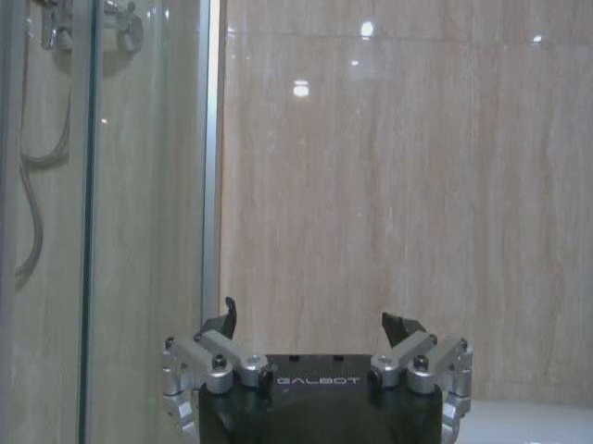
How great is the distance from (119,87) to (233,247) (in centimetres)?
34.4

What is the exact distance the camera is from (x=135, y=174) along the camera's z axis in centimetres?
38.2

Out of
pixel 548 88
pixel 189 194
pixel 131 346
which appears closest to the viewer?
pixel 131 346

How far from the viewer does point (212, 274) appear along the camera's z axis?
2.022 feet

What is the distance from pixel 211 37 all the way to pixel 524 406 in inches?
34.27

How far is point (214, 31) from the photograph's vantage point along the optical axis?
63.9 centimetres

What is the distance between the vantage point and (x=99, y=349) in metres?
0.30

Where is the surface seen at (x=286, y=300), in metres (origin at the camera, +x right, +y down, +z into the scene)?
(-0.022, 0.121, 0.642)

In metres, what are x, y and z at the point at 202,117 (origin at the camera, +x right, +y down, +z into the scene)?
(-0.196, -0.168, 0.624)

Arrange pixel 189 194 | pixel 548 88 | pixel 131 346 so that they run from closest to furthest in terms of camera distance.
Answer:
1. pixel 131 346
2. pixel 189 194
3. pixel 548 88

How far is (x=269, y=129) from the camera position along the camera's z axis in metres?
0.68

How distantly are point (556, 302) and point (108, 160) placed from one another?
0.86 meters

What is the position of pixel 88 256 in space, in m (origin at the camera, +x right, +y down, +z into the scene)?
(-0.199, 0.023, 0.286)

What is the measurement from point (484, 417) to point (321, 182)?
18.03 inches

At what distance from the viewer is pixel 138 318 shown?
1.300 ft

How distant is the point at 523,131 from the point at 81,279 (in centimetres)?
84.9

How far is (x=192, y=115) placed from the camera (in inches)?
23.18

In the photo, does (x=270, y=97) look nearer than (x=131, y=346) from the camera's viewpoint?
No

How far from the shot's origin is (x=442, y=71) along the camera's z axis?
68.7 centimetres

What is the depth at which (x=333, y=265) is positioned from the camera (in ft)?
2.14

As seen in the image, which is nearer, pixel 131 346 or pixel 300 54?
pixel 131 346

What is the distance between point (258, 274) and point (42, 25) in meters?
0.45
